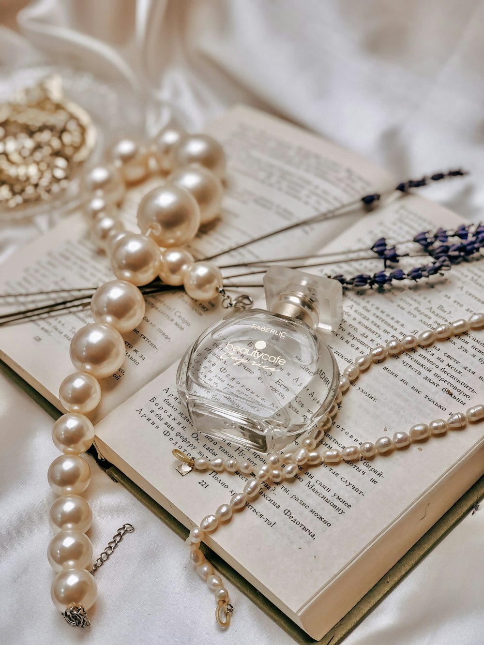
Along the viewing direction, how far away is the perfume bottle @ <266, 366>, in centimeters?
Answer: Roughly 36 cm.
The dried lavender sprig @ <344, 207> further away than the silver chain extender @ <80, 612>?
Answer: yes
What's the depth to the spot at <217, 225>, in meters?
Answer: The spot at <217, 225> sits about 0.44 m away.
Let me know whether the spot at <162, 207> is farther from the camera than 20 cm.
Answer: yes
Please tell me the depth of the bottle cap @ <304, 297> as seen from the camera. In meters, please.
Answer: The depth is 0.38 m.
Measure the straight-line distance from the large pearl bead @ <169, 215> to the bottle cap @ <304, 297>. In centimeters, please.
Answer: Estimated: 7 cm.
